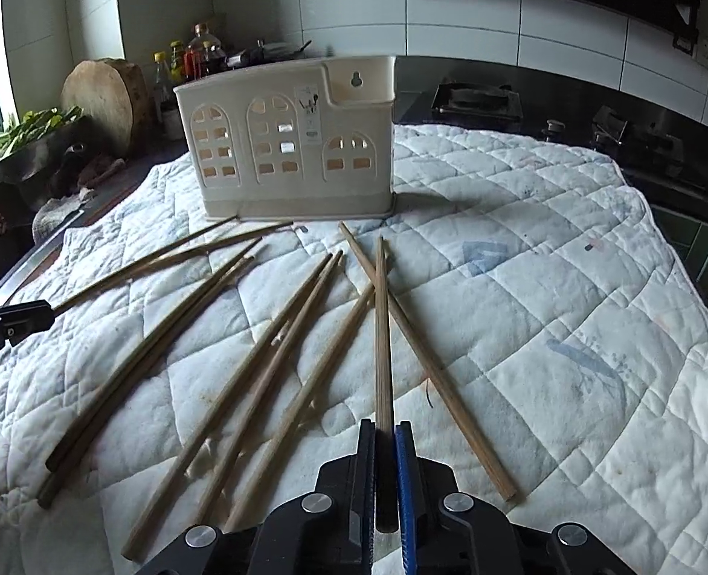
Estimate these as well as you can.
Which is farther from the spot the photo was taken from, the spot at (x=133, y=440) or the spot at (x=603, y=563)? Answer in a sentence.
Of the spot at (x=133, y=440) and the spot at (x=603, y=563), the one with the larger depth is the spot at (x=133, y=440).
Depth to the spot at (x=567, y=182), please. Answer in a sentence.
The distance from the camera to the spot at (x=567, y=182) is 39.9 centimeters.
The spot at (x=473, y=203) — depth? Tell me briefly.
The depth of the spot at (x=473, y=203) is 35.0 centimeters.
depth of the spot at (x=283, y=246)
Answer in a sentence.
The z-distance from the camera to the spot at (x=283, y=246) is 30.7 centimeters.
